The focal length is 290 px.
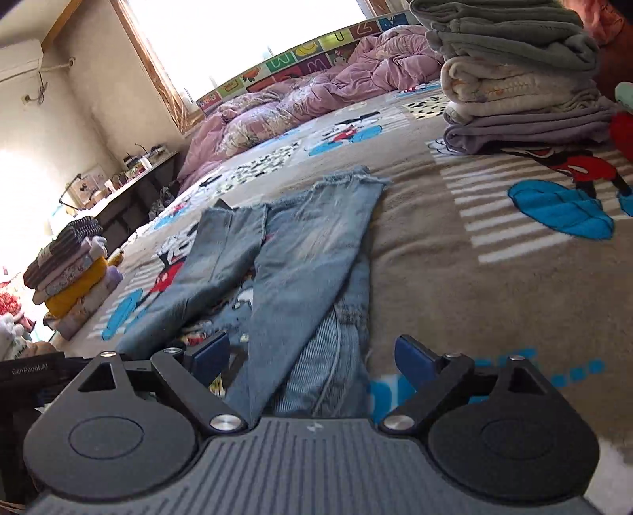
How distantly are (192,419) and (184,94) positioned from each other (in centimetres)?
214.7

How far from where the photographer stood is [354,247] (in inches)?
9.49

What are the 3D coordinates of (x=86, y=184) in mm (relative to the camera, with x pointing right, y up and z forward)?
(-1575, 577, 1540)

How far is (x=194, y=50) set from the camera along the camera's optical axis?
1420 millimetres

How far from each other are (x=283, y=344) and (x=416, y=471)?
5.63 inches

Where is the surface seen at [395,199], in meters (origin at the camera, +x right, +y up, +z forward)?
(0.094, 0.076, 0.318)

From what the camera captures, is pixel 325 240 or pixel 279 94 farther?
pixel 279 94

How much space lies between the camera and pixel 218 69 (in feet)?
4.951

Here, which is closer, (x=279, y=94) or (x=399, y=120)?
(x=399, y=120)

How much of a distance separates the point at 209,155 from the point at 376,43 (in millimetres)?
1071

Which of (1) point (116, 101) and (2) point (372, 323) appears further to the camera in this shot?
(1) point (116, 101)

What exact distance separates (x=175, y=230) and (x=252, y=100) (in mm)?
1093

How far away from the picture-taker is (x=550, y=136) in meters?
0.247

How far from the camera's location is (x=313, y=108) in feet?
3.956

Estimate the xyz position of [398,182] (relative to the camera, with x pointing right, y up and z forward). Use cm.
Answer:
(10.8, 10.7, 34.9)

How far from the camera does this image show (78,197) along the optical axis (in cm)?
151.4

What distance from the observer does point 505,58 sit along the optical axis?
0.765ft

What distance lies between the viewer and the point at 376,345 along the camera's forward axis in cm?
18.0

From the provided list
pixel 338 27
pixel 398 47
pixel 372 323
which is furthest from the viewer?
pixel 338 27

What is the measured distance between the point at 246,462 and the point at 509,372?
0.074 m

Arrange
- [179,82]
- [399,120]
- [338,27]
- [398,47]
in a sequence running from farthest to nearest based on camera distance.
[179,82] > [338,27] > [398,47] > [399,120]

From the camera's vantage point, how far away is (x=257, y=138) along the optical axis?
1.305 m

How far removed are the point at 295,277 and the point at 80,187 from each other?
2.093 meters
